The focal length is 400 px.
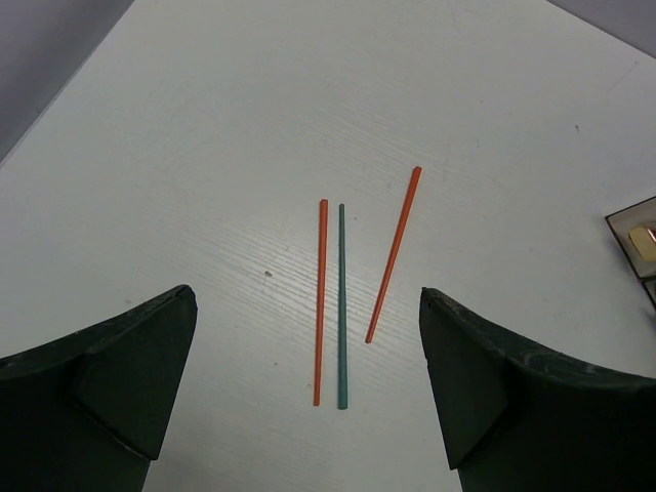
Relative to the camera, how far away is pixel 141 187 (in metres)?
0.368

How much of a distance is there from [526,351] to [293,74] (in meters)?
0.407

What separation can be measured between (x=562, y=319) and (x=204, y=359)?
354 mm

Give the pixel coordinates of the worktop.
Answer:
(206, 154)

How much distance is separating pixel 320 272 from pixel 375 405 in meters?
0.128

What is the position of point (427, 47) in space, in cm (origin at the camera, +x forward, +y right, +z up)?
(47.0, 12.7, 23.8)

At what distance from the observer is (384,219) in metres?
0.402

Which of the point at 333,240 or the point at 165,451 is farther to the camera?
the point at 333,240

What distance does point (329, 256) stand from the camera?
382 millimetres

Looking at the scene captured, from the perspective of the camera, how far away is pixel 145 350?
107 millimetres

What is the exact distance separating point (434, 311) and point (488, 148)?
0.378 meters

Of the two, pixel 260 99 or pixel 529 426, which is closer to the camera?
pixel 529 426

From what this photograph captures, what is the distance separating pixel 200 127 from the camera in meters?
0.393

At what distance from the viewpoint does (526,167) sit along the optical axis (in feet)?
1.478

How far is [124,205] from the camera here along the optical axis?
0.361m

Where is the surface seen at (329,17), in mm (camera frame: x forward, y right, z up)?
(456, 11, 265)

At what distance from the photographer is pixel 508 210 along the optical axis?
43.1cm

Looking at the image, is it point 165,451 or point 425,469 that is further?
point 425,469
